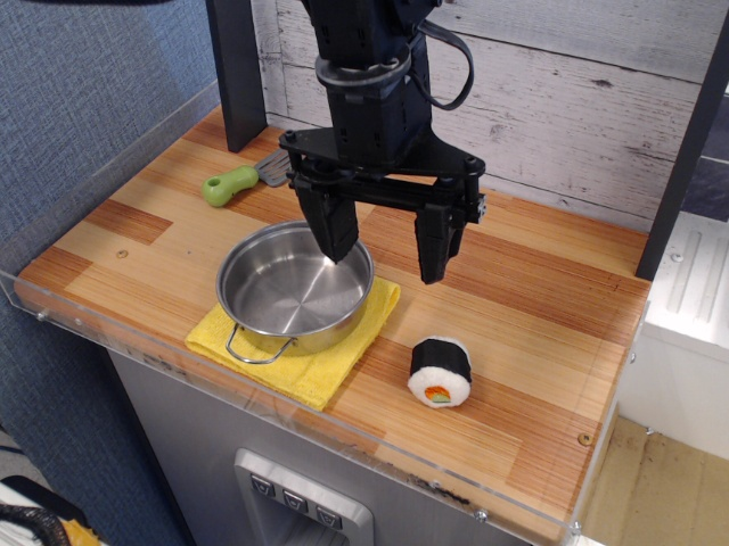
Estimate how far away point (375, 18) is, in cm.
25.9
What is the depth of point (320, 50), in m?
0.279
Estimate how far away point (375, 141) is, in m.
0.296
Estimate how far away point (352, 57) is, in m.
0.274
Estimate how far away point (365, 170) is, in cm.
30.6
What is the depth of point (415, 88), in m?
0.304
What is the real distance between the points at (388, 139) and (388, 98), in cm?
1.8
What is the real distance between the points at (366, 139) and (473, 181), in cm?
4.9
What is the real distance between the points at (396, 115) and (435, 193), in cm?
3.9
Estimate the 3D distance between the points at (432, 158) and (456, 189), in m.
0.017
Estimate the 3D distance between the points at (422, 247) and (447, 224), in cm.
2.0
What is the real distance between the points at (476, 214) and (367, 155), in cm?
5.5
